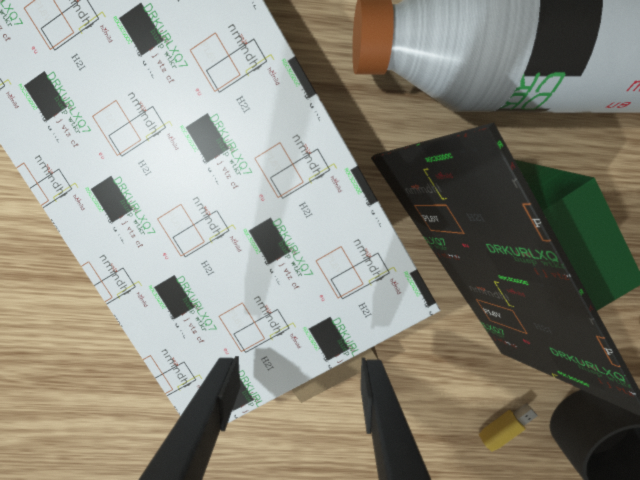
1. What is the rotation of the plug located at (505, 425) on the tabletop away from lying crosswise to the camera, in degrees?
44
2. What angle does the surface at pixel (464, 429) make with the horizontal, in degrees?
0
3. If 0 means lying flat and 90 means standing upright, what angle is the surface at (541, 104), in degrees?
66
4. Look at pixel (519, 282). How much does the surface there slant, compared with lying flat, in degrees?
68
